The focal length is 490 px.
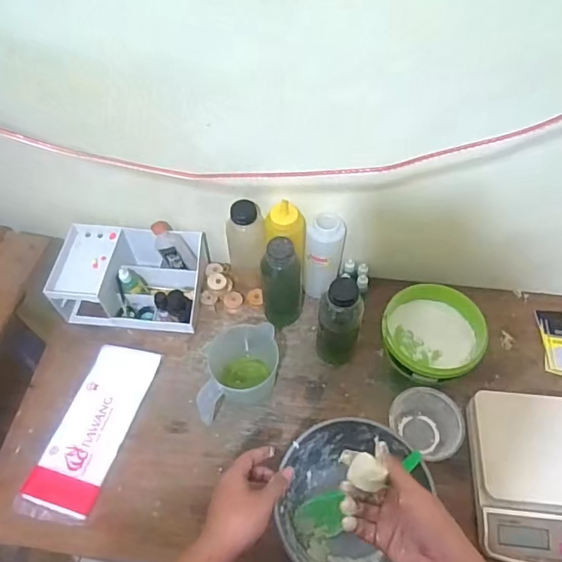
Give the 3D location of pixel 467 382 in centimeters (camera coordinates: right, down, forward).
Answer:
(29.6, 16.2, 78.3)

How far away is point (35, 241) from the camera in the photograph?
0.878 meters

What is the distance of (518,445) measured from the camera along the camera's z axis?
685mm

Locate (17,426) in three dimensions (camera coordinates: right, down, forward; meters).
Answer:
(-0.405, 0.223, 0.759)

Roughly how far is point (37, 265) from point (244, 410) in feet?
1.401

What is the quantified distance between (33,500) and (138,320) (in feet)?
0.993

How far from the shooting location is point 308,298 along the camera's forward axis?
0.859m

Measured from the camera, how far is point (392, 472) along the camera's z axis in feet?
1.750

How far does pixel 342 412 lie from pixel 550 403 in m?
0.296

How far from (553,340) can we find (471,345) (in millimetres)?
153

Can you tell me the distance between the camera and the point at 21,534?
0.687 metres

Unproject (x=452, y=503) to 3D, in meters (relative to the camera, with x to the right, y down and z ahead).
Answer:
(0.241, 0.312, 0.694)

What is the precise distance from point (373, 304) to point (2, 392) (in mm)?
907

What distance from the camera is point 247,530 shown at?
0.517m

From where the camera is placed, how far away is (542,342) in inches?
32.00

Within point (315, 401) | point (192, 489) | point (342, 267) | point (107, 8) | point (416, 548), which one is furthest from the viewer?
point (342, 267)

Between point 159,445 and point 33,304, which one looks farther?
point 33,304

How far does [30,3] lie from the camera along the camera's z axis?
57.4cm

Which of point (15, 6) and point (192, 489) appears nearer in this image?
point (15, 6)

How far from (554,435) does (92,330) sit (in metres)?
0.732

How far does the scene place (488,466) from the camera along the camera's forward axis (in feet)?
2.217

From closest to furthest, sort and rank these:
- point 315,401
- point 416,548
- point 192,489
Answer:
point 416,548
point 192,489
point 315,401
